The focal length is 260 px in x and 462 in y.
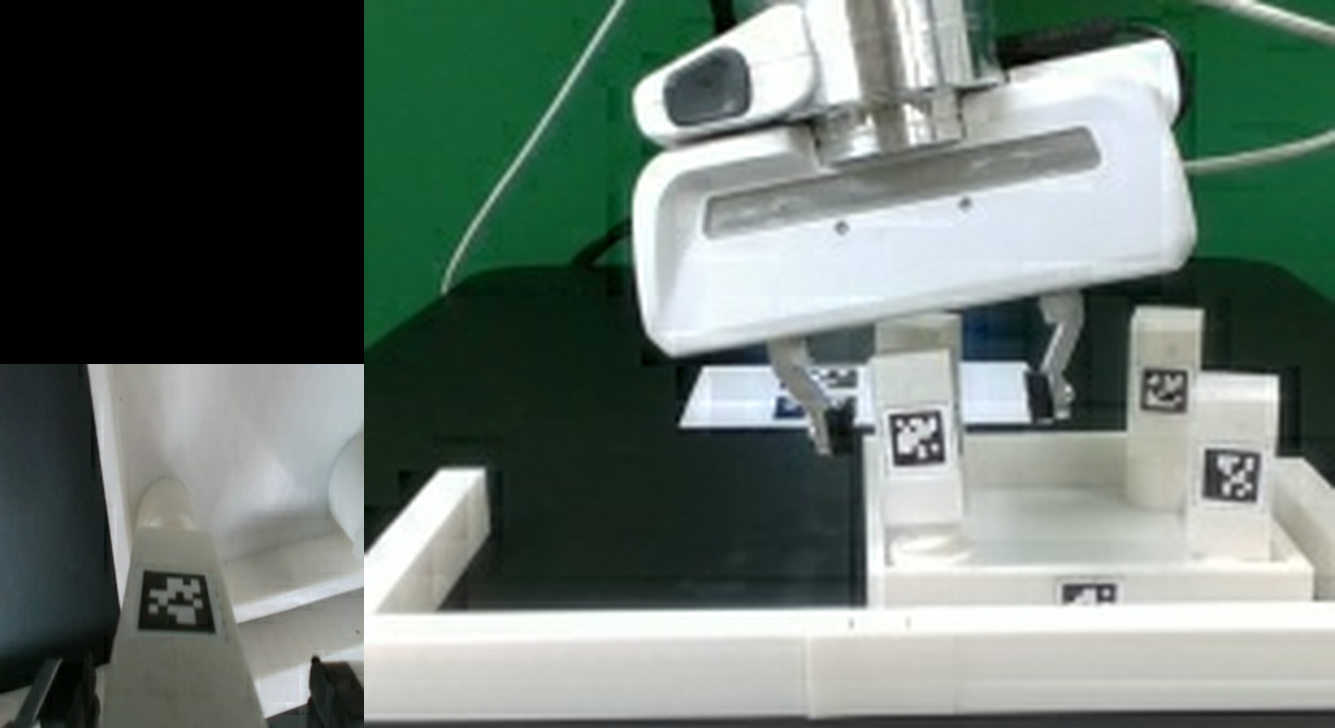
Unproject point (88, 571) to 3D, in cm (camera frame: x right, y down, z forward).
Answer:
(-5.5, 0.9, 14.8)

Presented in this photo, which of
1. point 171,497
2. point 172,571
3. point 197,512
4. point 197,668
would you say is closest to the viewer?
point 197,668

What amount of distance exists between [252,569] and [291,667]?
1.59 inches

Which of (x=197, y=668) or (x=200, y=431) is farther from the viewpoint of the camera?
(x=200, y=431)

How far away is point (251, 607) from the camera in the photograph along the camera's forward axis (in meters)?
0.14

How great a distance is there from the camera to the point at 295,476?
0.502 feet

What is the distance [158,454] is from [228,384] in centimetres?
4.1

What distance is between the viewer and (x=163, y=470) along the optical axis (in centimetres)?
13.7

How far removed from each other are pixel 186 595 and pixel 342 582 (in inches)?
4.74

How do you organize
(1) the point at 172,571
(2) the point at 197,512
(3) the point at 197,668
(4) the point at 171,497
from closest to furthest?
(3) the point at 197,668 → (1) the point at 172,571 → (4) the point at 171,497 → (2) the point at 197,512

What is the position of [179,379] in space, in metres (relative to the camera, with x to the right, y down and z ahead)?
(-0.002, -0.045, 0.126)

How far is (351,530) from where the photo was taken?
15.0cm

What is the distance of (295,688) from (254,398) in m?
0.10

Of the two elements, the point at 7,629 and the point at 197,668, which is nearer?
the point at 197,668

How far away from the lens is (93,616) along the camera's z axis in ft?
0.52

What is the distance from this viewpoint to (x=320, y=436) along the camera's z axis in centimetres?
14.9

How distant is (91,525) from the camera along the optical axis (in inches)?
5.55

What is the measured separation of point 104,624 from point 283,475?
12.0 centimetres

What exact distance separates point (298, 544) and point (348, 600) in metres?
0.04

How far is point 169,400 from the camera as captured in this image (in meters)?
0.13

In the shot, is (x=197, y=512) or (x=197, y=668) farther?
(x=197, y=512)

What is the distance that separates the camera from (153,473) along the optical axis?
13.7cm

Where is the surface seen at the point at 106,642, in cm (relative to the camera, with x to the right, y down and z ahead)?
(-5.0, 3.6, 16.4)
